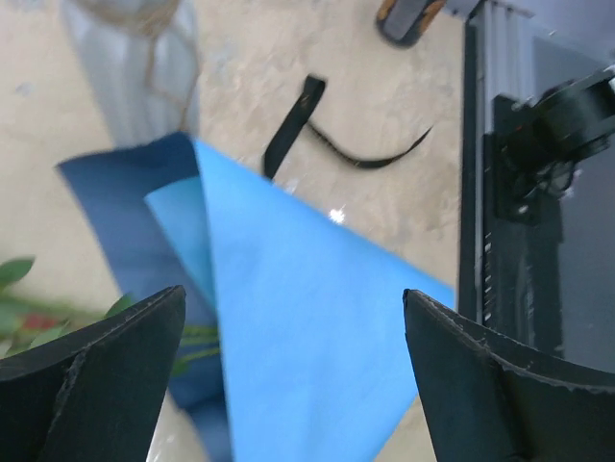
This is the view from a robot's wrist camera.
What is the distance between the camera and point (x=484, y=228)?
498 mm
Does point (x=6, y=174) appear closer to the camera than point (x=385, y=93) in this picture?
Yes
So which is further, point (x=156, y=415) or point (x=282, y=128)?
Point (x=282, y=128)
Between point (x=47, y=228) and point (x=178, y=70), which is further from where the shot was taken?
Point (x=47, y=228)
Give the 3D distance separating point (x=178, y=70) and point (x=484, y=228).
418 mm
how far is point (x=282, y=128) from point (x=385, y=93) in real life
164 mm
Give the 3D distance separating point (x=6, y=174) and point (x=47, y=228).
67 mm
